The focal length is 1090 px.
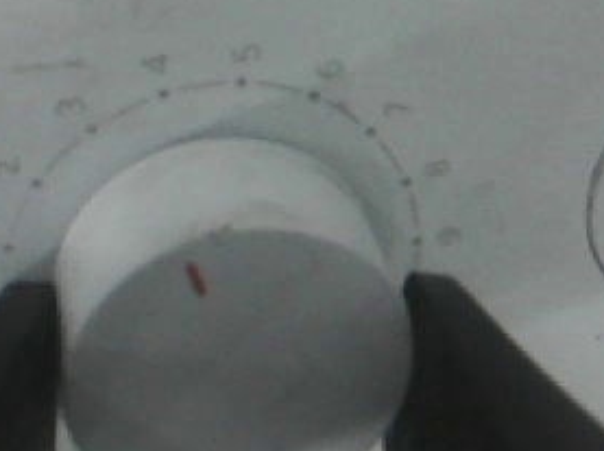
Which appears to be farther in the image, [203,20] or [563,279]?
[563,279]

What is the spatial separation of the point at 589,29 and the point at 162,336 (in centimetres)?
5.8

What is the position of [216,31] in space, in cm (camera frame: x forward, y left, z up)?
(11.1, 0.9, 2.0)

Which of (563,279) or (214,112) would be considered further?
(563,279)

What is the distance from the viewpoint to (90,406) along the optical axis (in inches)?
4.32

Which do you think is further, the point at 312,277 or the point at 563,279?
the point at 563,279

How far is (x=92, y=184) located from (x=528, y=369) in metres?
0.048

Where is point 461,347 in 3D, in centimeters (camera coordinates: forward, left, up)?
(10.5, -1.5, -1.1)

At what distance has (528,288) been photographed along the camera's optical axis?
0.139 meters

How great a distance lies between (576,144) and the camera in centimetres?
13.0

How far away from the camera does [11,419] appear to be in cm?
9.7

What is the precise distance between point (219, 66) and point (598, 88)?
44 mm

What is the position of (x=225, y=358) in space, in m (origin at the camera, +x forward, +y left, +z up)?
(0.110, 0.008, -0.013)

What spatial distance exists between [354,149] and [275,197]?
0.016 metres

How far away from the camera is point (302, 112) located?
0.118m

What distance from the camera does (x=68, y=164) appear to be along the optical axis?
115 mm

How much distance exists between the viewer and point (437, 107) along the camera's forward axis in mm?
122

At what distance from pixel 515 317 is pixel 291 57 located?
1.88 inches

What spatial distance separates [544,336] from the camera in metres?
0.144

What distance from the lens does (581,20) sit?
0.121 metres
